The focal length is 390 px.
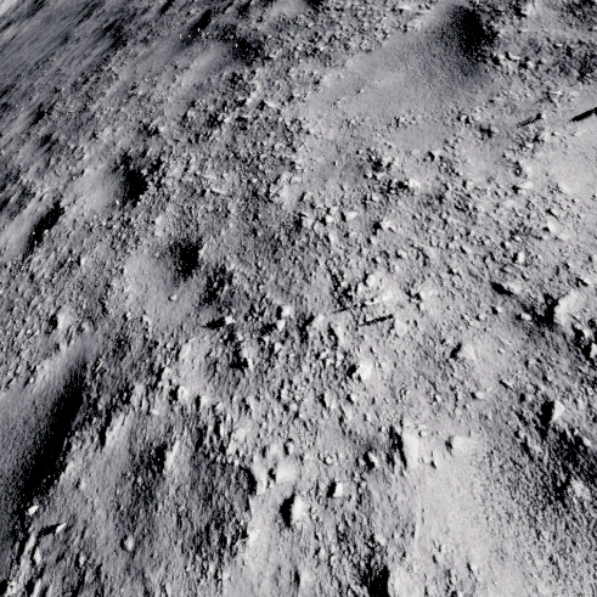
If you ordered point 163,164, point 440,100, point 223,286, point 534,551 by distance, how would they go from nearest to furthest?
point 534,551 → point 223,286 → point 440,100 → point 163,164

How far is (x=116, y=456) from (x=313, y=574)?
113 centimetres

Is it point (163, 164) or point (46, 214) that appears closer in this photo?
point (163, 164)

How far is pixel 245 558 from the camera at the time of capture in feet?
5.44

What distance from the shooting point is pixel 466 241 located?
2.13 metres

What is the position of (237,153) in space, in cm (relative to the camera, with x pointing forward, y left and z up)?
(319, 52, 124)

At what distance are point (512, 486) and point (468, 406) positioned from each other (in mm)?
302

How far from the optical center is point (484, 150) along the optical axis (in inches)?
94.3

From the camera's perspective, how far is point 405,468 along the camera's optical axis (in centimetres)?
167

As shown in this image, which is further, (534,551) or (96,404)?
(96,404)

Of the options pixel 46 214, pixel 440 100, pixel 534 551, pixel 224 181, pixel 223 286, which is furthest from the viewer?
pixel 46 214

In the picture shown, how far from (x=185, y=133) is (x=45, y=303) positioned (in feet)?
6.76

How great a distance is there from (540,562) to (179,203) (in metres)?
2.92

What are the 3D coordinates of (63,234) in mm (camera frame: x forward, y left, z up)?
(3421, 2192, 606)

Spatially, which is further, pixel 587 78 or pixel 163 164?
pixel 163 164

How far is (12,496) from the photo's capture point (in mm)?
2097

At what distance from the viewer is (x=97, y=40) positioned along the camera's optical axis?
295 inches

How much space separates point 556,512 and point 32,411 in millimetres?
2698

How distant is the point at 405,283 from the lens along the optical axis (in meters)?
2.09

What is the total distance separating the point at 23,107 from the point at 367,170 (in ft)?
24.7

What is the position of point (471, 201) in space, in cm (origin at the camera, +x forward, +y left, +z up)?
(224, -97, 56)

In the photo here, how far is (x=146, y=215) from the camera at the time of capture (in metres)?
3.14

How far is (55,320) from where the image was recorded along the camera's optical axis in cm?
278
